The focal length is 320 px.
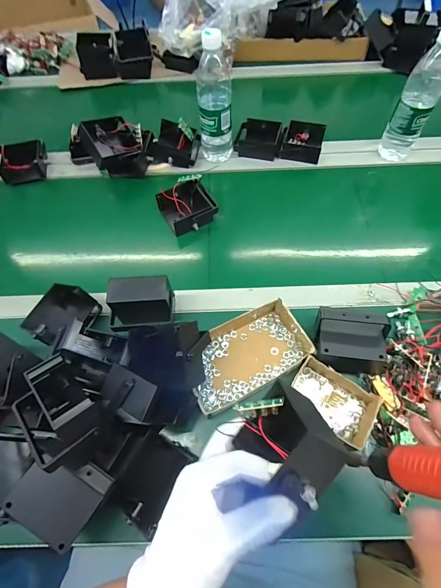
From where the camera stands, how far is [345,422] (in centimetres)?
42.2

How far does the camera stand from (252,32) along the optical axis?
86.7cm

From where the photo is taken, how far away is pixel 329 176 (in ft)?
2.470

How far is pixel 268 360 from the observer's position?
1.545 ft

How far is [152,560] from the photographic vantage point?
0.237 metres

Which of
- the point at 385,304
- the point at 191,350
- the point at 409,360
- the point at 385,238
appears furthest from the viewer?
the point at 385,238

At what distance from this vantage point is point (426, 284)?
0.522 metres

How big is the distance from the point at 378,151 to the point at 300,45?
417mm

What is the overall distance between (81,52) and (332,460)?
3.558 feet

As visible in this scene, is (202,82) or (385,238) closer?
(202,82)

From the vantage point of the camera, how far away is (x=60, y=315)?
50.8 centimetres

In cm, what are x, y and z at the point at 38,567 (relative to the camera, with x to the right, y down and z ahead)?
(-54.7, 82.3, 95.4)

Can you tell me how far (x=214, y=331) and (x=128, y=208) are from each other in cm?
45.7

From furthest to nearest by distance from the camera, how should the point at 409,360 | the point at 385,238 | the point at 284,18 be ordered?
the point at 385,238, the point at 284,18, the point at 409,360

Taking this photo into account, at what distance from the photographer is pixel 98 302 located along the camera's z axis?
510 millimetres

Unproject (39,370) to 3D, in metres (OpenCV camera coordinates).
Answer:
(-0.192, 0.081, 0.335)

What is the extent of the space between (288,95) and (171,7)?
0.383 m

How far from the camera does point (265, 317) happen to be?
0.505 metres

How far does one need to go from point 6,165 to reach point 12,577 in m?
1.073

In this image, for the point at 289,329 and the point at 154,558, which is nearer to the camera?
the point at 154,558

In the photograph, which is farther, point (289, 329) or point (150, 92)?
point (150, 92)

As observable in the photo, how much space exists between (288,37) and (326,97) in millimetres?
194

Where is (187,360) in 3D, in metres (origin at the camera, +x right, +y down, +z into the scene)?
(-0.040, 0.080, 0.383)
